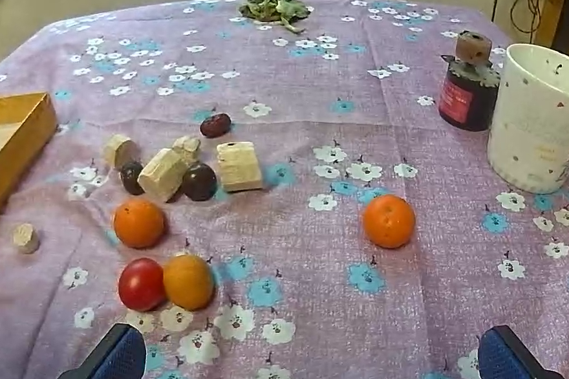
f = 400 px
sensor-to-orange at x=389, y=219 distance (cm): 24.9
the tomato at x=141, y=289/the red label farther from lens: red label
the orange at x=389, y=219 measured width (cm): 3.4
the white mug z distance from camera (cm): 24.1
